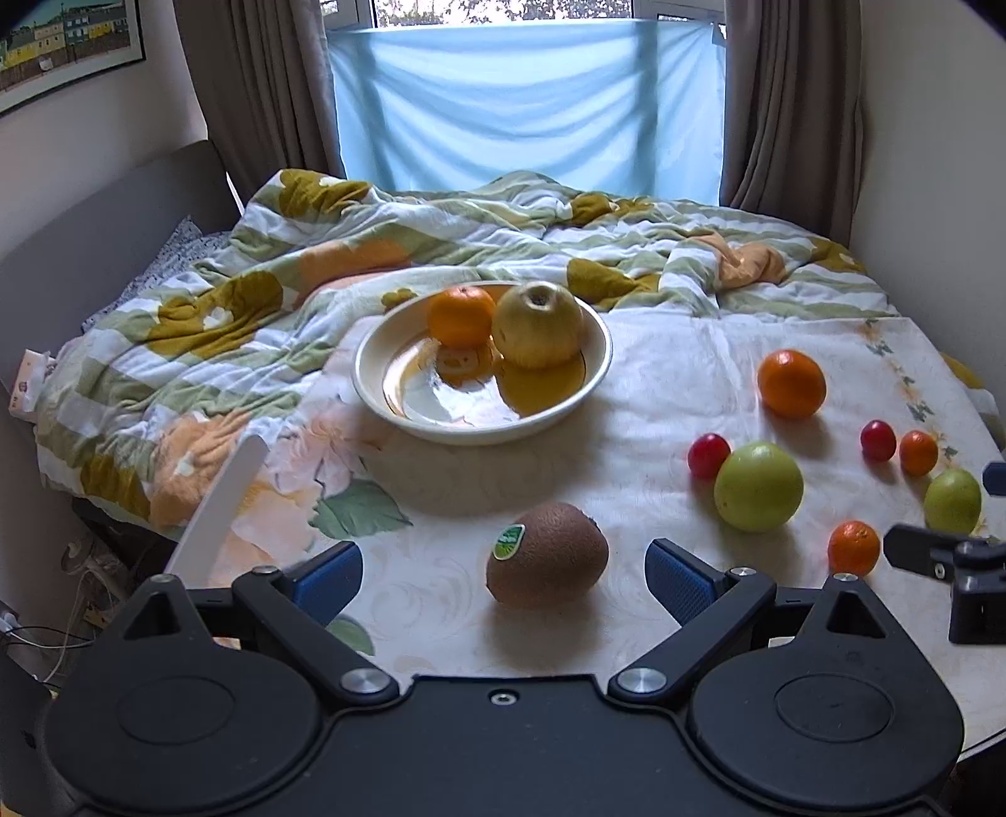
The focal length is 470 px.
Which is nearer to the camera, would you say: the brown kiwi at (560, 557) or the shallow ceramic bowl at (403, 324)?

The brown kiwi.

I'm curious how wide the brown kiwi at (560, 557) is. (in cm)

Roughly 6.0 cm.

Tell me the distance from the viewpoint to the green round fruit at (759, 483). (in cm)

Roughly 22.8 cm.

